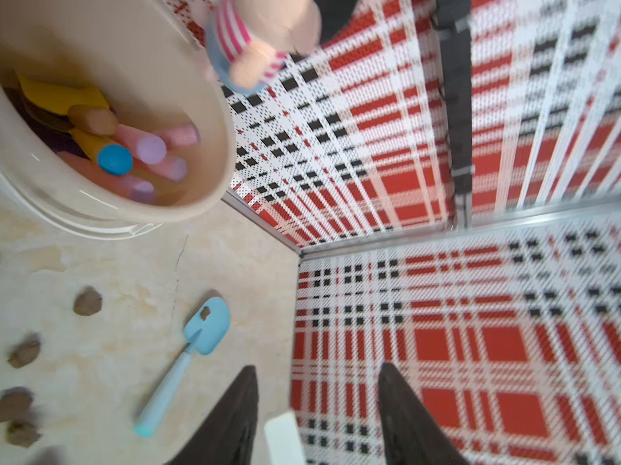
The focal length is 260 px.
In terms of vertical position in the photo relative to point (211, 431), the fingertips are further up.
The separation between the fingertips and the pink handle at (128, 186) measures 22.4 centimeters.
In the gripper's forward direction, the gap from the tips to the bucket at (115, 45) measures 25.9 centimeters.
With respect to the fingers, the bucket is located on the left.
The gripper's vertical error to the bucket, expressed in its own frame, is 12.5 centimeters up.
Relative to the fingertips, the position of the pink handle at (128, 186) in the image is higher.
